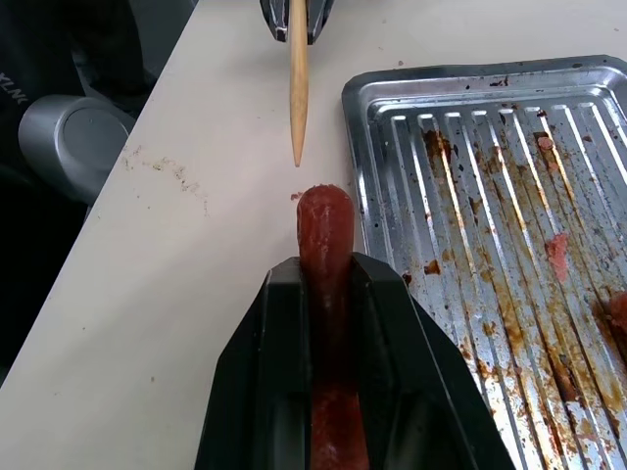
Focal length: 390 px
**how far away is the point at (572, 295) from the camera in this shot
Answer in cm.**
14.9

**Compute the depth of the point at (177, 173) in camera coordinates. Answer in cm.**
17.8

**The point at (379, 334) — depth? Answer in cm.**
6.5

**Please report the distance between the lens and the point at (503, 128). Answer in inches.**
7.3

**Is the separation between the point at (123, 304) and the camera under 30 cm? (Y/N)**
Y

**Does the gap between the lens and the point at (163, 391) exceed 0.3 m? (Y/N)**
N

